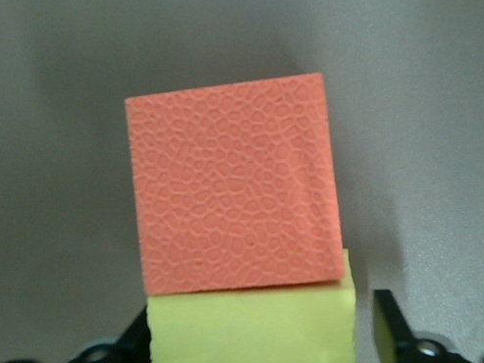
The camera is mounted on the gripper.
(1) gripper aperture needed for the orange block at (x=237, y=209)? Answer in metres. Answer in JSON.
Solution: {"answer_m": 0.058}
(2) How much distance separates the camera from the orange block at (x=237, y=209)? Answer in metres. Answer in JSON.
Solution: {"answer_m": 0.107}
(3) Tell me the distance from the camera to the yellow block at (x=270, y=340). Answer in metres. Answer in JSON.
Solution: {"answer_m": 0.107}
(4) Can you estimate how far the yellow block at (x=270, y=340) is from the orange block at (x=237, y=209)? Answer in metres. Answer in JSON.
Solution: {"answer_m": 0.038}
